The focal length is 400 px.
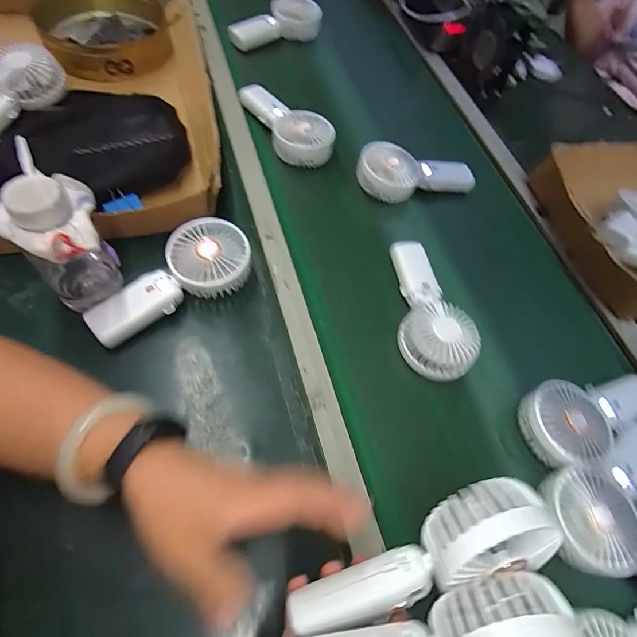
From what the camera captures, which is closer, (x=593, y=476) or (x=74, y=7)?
(x=593, y=476)

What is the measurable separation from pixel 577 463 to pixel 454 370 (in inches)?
5.74

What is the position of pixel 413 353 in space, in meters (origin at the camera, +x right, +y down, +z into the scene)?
(0.106, 0.040, 0.443)

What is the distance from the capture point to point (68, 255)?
1.083ft

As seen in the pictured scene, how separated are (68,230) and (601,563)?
544mm

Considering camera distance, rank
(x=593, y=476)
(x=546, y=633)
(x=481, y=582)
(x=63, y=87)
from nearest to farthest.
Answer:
(x=546, y=633), (x=481, y=582), (x=593, y=476), (x=63, y=87)

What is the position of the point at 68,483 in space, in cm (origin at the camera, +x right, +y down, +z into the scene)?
(-17.3, 11.4, 27.3)

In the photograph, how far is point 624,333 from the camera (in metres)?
0.55

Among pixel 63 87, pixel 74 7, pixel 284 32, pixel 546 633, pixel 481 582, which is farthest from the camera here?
pixel 284 32

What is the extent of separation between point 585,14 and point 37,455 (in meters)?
1.31

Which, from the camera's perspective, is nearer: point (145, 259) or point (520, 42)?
point (145, 259)

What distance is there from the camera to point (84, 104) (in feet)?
1.64

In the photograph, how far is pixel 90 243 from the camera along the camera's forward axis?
34.0cm

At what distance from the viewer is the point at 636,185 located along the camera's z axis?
0.68m

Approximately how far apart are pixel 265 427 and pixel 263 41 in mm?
711

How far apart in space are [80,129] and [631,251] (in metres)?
0.74

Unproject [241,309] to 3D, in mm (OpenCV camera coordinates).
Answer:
(-89, -11, 458)

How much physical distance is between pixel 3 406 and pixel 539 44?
1.17 meters

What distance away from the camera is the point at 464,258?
64.9 centimetres

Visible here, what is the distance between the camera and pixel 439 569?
25.5 cm

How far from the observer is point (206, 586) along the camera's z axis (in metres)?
0.23

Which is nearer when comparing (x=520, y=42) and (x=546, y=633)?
(x=546, y=633)

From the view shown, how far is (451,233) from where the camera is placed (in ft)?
2.09
